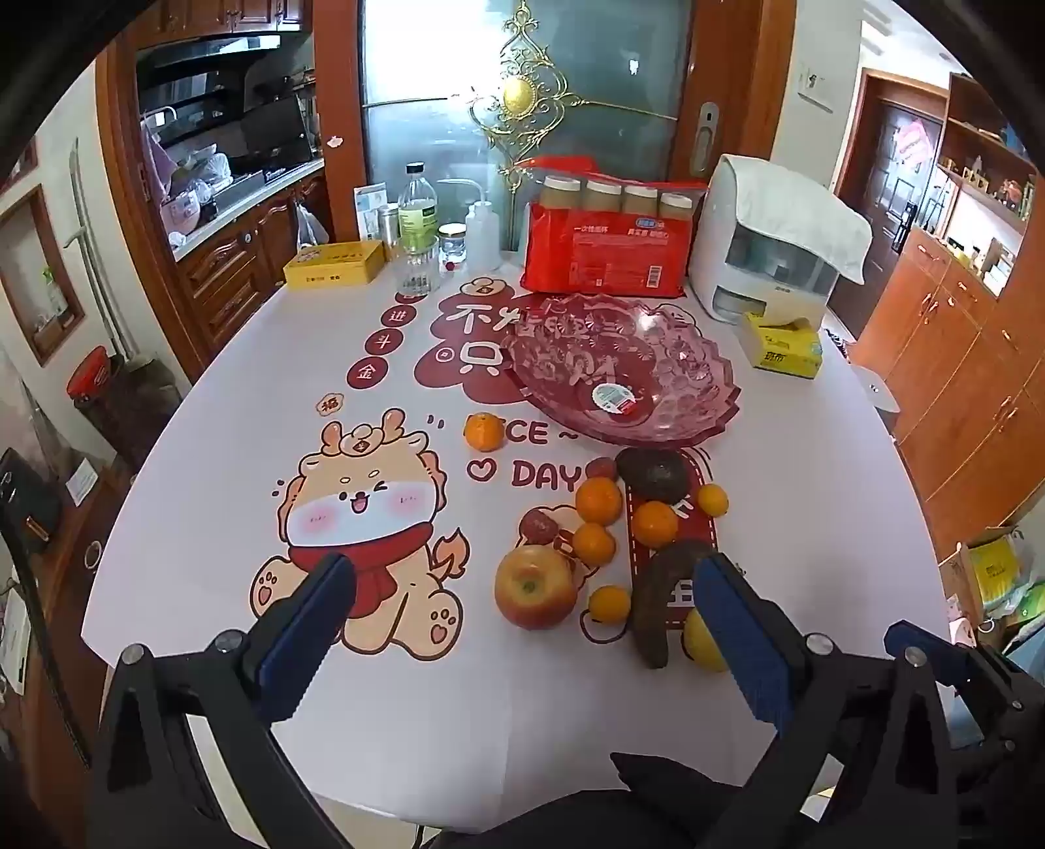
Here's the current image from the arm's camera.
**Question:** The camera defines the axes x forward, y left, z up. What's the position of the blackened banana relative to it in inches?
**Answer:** [11.8, -4.5, -5.1]

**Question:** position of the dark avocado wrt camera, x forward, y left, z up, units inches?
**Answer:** [14.3, -5.0, -1.2]

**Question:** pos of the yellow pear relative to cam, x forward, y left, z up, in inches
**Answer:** [10.4, -5.7, -6.2]

